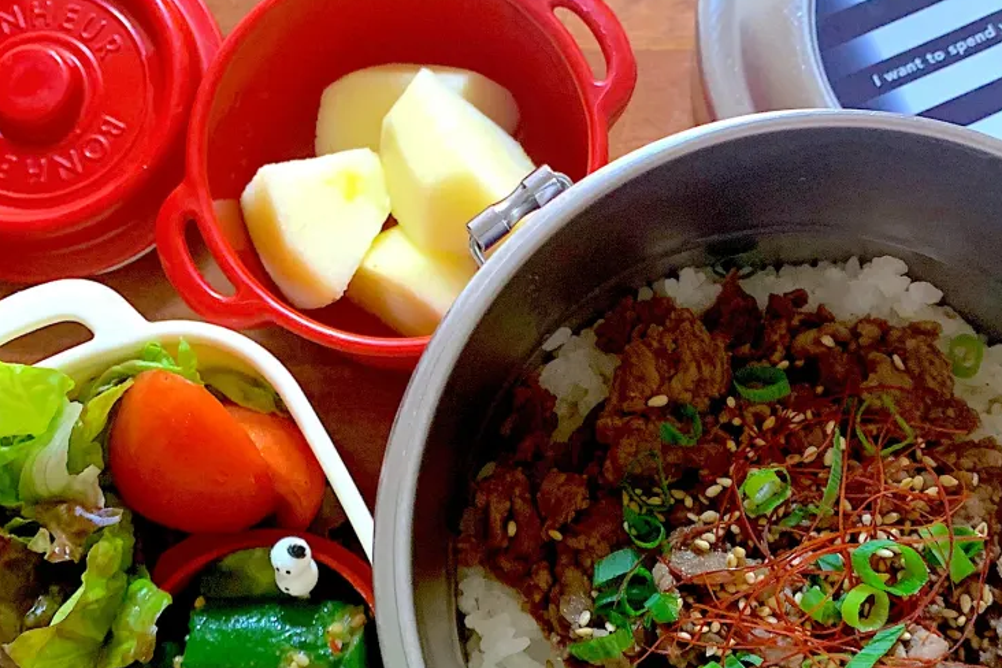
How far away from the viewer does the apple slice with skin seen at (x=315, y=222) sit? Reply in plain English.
From where the picture was taken, the apple slice with skin seen at (x=315, y=222) is about 0.39 metres away.
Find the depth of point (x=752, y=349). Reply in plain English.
Along the camera's viewing axis, point (x=752, y=349) is 0.38 metres out.
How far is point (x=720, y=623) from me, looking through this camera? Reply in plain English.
From the lens, point (x=720, y=623) is about 0.36 metres away.
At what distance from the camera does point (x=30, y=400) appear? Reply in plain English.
The scene depth at point (x=30, y=400) is 0.38 metres.
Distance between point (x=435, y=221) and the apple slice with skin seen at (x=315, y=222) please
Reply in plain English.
distance from point (x=435, y=221) to the apple slice with skin seen at (x=315, y=222) is roughly 0.03 metres
